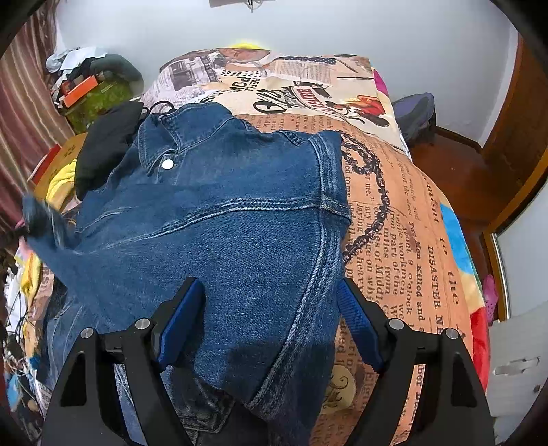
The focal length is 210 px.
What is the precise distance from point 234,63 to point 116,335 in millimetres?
729

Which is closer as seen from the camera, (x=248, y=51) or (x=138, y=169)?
(x=138, y=169)

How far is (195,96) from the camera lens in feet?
1.328

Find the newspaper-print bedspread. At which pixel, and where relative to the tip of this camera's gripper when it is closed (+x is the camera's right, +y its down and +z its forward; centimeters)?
(404, 220), offset (13.4, -4.3, 4.7)

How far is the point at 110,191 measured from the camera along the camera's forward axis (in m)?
0.305

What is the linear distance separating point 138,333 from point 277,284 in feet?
0.258

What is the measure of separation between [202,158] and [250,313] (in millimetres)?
208

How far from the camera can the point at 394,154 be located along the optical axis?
246 mm

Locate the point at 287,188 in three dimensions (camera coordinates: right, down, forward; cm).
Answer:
(1.5, -2.8, 15.7)

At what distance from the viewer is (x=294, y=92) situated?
0.457 m

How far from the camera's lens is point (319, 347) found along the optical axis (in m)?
0.101

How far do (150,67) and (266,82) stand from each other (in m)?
1.342

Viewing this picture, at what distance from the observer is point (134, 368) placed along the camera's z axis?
4.6cm

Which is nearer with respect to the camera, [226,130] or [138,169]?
[226,130]

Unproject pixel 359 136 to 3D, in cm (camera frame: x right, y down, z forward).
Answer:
(11.9, -11.7, 23.9)

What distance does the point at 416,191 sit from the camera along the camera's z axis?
20.4 centimetres

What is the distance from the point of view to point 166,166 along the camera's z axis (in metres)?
0.266

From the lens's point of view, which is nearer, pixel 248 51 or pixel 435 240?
pixel 435 240
